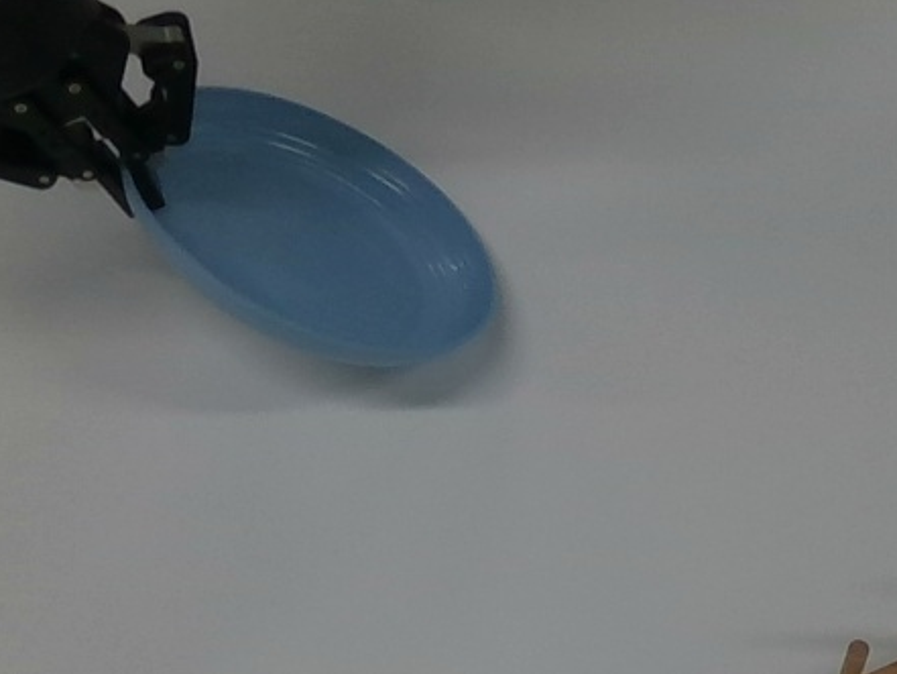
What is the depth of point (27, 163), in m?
0.83
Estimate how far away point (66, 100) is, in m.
0.81
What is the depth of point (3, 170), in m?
0.83
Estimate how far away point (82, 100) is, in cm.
79.7
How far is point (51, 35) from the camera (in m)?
0.75
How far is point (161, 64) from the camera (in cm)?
81.0
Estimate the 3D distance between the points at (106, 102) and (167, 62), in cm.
3.4
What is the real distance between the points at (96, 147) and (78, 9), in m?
0.11
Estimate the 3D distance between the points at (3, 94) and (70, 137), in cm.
7.0
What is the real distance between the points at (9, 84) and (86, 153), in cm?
8.7
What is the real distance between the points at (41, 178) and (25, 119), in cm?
5.0
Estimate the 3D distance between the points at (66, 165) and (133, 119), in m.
0.04
